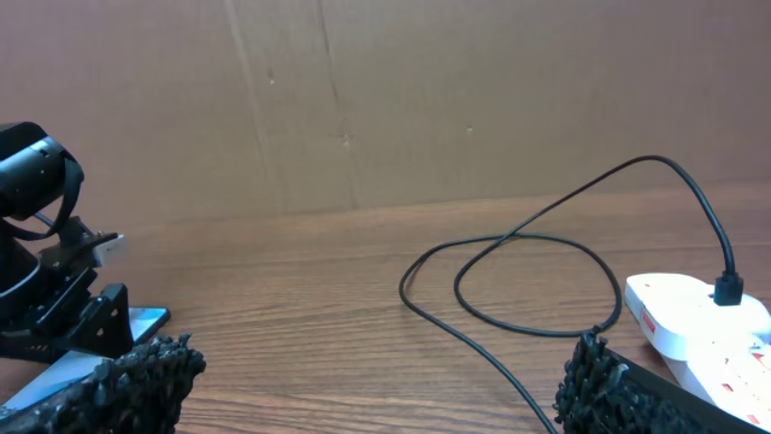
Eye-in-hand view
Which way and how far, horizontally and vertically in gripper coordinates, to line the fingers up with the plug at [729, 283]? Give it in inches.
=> Go 9.5 inches right and 3.3 inches down.
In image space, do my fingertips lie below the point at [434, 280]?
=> Yep.
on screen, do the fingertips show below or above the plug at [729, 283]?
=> The fingertips appear below the plug at [729, 283] in the frame.
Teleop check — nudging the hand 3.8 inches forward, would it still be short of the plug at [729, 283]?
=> yep
